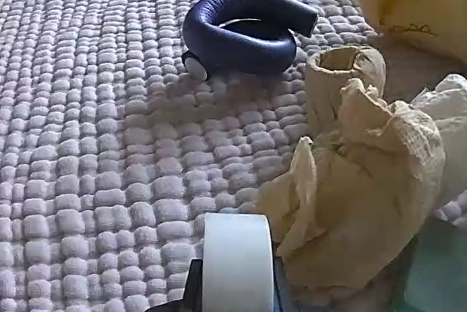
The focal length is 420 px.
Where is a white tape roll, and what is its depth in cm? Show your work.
Pixel: (238, 267)
Endpoints: (201, 297), (273, 297)
Size in the image = 273 − 201 = 72 px
Actual size ≈ 1.6 cm
Distance from the camera = focal length × actual size ÷ size in the image = 420 × 1.6 ÷ 72 = 9.3 cm
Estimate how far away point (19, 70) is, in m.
0.237
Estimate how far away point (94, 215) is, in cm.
17.0
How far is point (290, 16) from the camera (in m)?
0.219
